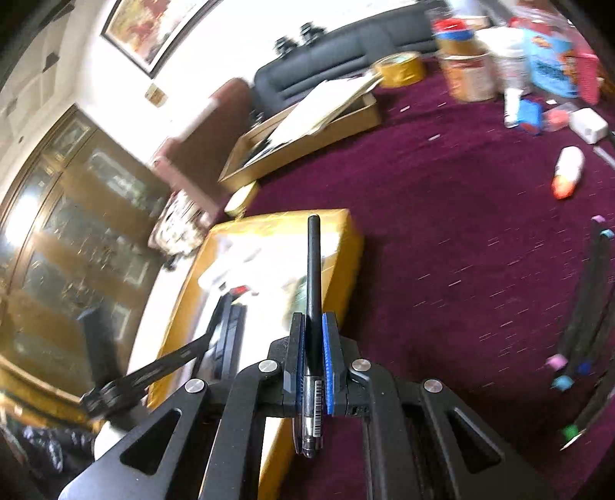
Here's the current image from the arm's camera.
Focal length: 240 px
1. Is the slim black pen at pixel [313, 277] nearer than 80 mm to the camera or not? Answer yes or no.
No.
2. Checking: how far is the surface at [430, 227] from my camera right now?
204 mm.
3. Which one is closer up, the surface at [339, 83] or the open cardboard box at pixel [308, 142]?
The open cardboard box at pixel [308, 142].
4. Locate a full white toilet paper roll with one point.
I don't see any full white toilet paper roll in this image.
